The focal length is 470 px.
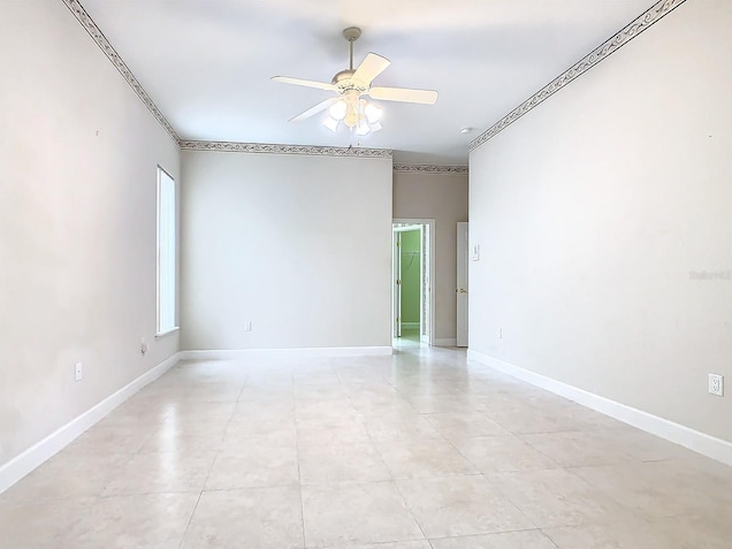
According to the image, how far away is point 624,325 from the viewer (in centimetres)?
321

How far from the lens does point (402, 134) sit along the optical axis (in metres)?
5.57

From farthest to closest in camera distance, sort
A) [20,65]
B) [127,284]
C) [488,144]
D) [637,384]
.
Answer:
[488,144] > [127,284] > [637,384] > [20,65]

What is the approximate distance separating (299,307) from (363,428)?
3.26 meters

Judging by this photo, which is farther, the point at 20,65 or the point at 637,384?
the point at 637,384

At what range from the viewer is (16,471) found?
2204 mm

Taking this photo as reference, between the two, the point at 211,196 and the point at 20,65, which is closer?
the point at 20,65

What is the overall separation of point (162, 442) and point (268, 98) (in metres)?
3.13

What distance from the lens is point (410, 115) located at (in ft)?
16.2

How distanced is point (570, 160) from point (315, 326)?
12.1ft

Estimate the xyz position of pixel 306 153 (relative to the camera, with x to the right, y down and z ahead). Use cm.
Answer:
(-79, -161, 620)

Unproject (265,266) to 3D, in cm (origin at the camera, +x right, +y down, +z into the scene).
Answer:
(-132, -11, 609)

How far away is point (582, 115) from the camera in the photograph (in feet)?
12.1

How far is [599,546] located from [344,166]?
209 inches

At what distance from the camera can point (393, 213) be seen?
703cm

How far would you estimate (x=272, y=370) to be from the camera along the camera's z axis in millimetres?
5219

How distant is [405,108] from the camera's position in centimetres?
471

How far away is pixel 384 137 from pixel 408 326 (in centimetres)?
559

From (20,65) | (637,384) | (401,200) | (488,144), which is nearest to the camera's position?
(20,65)

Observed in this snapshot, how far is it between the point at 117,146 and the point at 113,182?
0.32 m

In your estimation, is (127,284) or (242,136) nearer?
(127,284)

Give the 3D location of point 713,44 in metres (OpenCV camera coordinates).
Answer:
(1.91, -1.27, 2.57)

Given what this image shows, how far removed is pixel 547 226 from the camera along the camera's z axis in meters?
4.16
